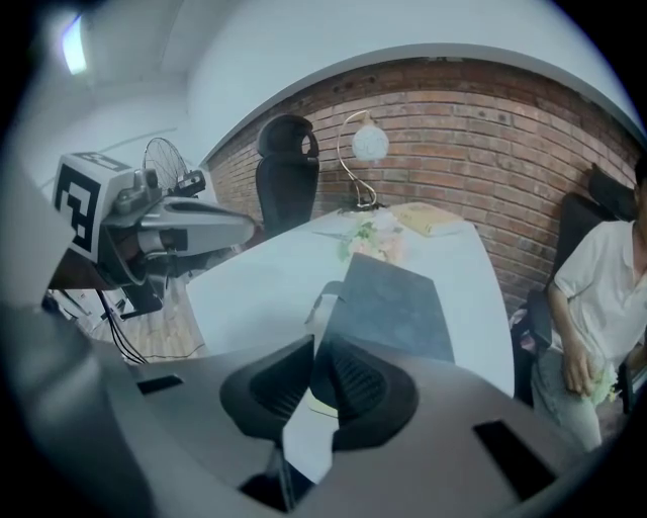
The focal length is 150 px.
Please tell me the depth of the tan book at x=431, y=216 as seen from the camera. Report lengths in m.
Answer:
About 0.422 meters
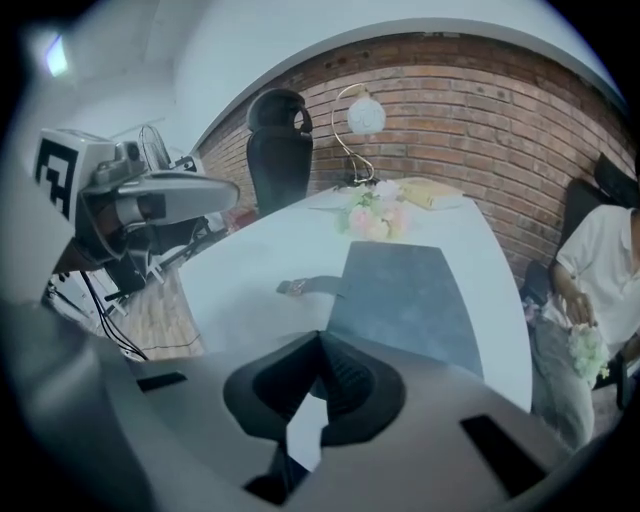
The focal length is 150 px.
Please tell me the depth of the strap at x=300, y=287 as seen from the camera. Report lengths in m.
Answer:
About 0.204 meters
